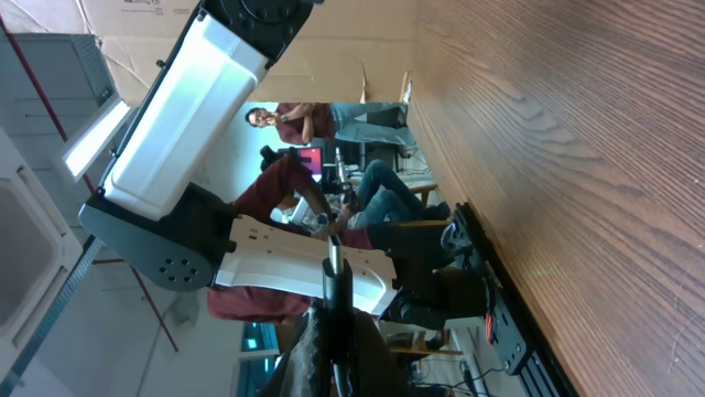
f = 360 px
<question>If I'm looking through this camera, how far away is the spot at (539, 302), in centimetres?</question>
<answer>Approx. 40.5 centimetres.</answer>
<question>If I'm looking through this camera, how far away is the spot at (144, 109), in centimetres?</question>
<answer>Approx. 25.9 centimetres.</answer>
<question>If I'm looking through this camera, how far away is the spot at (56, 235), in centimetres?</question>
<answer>Approx. 279.7 centimetres.</answer>
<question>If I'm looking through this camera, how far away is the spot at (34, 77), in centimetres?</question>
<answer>Approx. 314.6 centimetres.</answer>
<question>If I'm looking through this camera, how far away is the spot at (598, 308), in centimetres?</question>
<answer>Approx. 31.7 centimetres.</answer>
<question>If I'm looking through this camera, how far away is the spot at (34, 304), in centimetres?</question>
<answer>Approx. 255.5 centimetres.</answer>
